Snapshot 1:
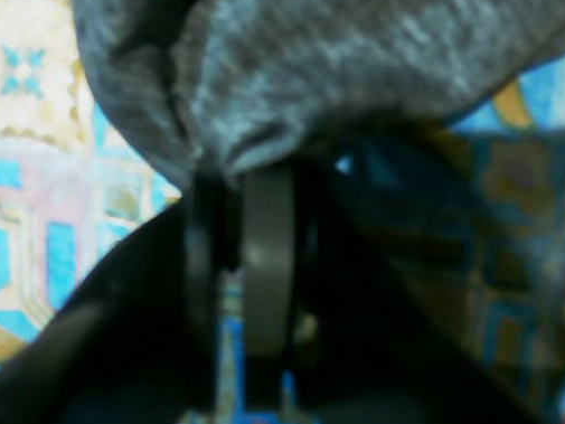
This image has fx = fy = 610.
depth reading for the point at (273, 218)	8 cm.
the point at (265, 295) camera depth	8 cm.
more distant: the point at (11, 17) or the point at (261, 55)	The point at (11, 17).
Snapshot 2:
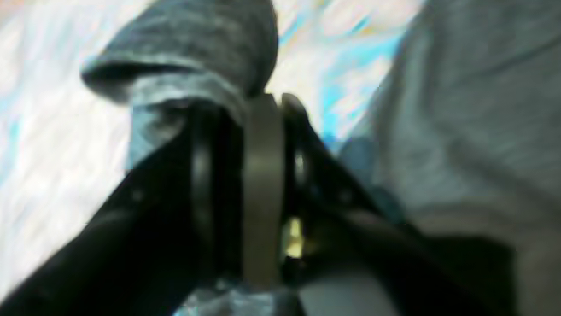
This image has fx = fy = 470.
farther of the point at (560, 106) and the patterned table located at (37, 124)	The patterned table located at (37, 124).
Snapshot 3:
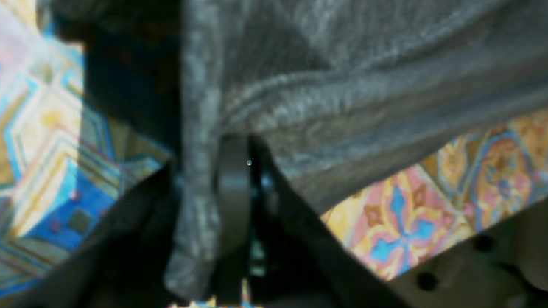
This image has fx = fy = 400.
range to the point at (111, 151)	15 cm.
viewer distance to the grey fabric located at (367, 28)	22 cm.
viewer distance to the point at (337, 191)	22 cm.
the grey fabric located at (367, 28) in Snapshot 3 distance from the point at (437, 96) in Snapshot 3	7 cm.
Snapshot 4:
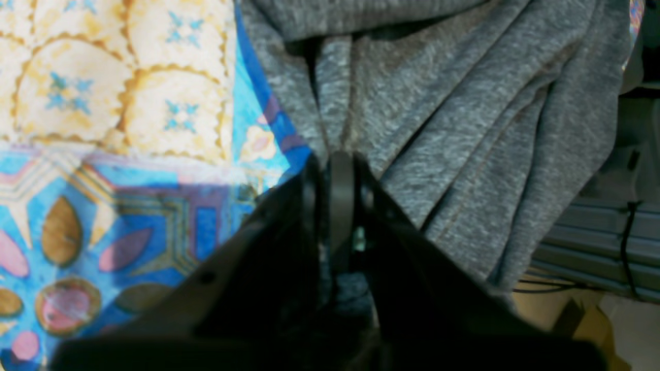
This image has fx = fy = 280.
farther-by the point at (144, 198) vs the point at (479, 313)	2 cm.
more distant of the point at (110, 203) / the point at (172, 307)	The point at (110, 203).
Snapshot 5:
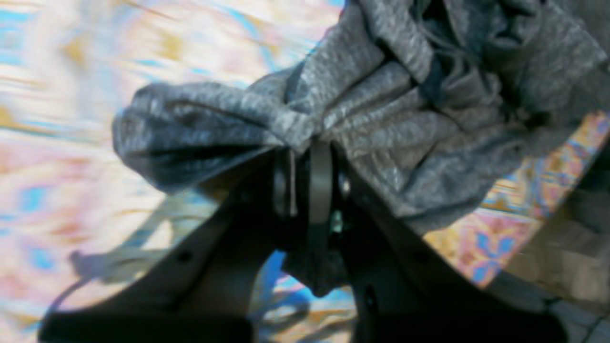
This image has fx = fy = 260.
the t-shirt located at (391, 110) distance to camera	16 cm.
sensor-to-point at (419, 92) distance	17 cm.
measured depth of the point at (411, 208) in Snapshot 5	18 cm.
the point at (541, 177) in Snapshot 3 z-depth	38 cm.
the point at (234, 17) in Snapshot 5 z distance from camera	14 cm.
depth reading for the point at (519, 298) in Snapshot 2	27 cm.
